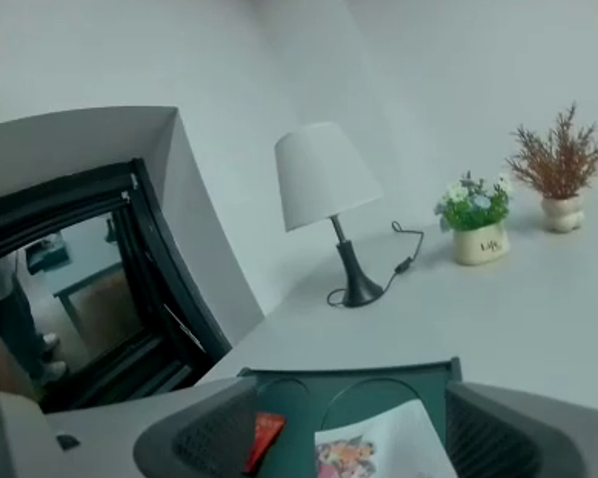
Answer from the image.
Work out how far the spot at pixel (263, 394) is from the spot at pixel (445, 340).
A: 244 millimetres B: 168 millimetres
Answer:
A: 244 millimetres
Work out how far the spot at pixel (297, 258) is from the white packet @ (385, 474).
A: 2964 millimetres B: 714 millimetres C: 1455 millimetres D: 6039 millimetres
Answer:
B: 714 millimetres
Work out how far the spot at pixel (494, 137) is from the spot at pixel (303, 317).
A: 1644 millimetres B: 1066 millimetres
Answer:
B: 1066 millimetres
